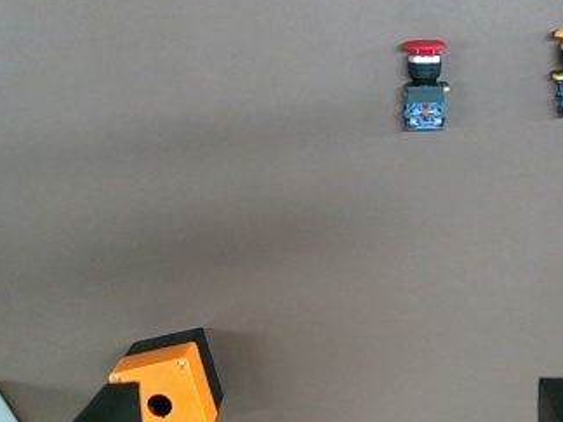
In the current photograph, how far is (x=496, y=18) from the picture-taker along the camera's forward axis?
56.0 cm

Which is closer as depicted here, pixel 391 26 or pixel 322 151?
pixel 391 26

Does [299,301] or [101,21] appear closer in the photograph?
[101,21]

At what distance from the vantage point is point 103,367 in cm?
69.3

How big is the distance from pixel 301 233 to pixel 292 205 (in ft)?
0.090

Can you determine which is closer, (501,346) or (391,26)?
(391,26)

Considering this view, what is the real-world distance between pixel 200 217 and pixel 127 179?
7.4 cm

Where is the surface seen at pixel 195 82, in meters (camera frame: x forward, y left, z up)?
(0.610, 0.075, 0.116)

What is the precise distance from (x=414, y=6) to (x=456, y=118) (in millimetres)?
107

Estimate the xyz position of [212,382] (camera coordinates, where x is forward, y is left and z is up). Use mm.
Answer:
(659, 61, -158)

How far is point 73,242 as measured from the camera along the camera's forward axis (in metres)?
0.664

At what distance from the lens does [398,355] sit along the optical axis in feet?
2.148

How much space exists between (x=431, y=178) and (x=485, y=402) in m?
0.232

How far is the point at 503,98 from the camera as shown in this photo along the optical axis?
0.577m

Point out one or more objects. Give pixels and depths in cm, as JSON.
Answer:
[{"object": "orange box", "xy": [172, 384], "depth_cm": 62.0}]

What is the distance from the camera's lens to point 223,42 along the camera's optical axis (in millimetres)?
598

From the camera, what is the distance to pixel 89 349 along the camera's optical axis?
690 mm

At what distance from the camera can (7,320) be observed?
692mm
